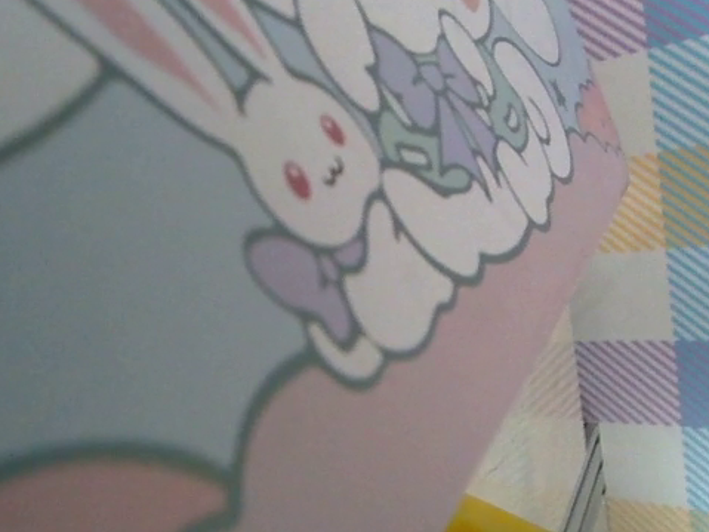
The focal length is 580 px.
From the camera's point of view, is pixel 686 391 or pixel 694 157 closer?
pixel 694 157

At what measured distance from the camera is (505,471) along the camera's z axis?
0.359 metres

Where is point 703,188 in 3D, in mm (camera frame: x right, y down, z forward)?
(302, -66, 519)

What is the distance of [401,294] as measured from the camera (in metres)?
0.070

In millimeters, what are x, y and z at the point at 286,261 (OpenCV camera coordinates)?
(-7, 0, 61)

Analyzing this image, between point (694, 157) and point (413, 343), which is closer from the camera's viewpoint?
point (413, 343)

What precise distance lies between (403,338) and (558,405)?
449 mm

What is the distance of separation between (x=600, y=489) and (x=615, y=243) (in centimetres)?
25.1

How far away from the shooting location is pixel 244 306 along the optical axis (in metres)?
0.056

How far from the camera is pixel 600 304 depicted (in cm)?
58.2

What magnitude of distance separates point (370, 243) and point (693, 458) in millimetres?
627

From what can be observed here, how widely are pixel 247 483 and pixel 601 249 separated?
57.6 centimetres

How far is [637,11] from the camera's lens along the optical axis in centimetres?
51.2

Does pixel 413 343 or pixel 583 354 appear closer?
pixel 413 343

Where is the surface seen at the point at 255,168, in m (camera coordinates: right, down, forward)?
(-0.011, -0.010, 0.062)

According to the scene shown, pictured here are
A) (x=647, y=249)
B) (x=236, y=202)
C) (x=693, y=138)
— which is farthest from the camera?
(x=647, y=249)

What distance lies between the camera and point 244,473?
0.050 m

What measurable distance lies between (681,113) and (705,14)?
0.078 meters

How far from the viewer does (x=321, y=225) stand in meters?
0.065

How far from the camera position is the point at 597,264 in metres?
0.575

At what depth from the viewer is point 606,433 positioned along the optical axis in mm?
608

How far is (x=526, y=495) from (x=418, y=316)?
1.210ft

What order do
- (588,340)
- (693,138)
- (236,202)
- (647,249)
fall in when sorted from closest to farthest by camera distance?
(236,202) < (693,138) < (647,249) < (588,340)
